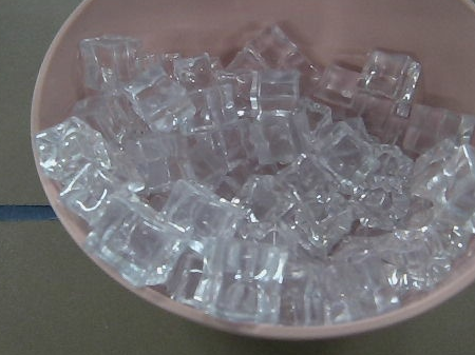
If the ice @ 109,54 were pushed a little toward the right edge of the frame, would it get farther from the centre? no
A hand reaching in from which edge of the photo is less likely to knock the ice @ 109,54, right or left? right
